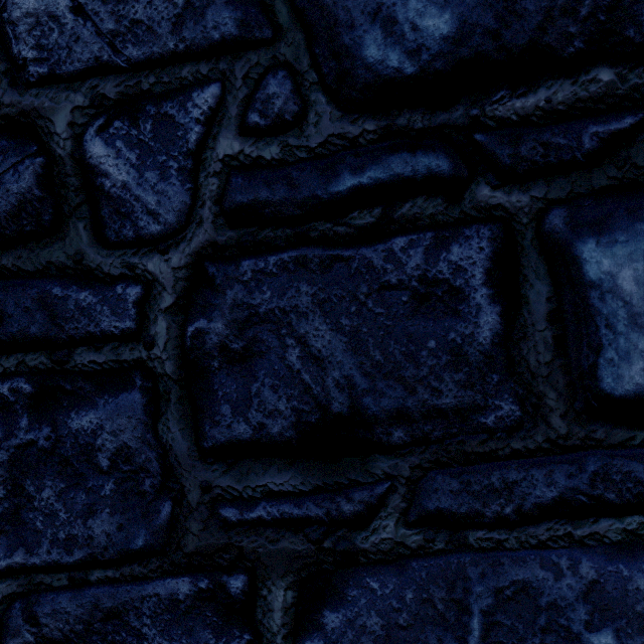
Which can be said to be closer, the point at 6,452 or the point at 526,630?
the point at 526,630

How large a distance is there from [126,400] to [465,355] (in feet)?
2.91

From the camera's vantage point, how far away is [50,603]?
88 cm

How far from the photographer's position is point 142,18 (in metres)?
0.83

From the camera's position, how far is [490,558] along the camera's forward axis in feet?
2.66

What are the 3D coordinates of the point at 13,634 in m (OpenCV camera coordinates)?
(-0.83, 0.84, 0.87)

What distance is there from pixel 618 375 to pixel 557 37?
827 mm

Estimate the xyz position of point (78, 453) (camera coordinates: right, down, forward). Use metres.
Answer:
(-0.65, 0.35, 0.86)

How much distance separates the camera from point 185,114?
827 mm

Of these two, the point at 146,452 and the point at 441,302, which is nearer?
the point at 441,302

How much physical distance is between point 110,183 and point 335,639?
4.35ft

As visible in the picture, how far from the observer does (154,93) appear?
2.72 feet

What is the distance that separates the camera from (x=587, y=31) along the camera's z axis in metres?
0.77

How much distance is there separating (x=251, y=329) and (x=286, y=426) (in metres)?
0.27

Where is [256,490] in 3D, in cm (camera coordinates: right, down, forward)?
(-17, 44, 84)

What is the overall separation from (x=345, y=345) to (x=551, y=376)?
1.68ft

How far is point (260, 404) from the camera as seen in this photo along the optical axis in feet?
2.73

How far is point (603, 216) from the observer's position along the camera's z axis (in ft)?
2.55

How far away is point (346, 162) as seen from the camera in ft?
2.65

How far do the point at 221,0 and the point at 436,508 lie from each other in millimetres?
1395
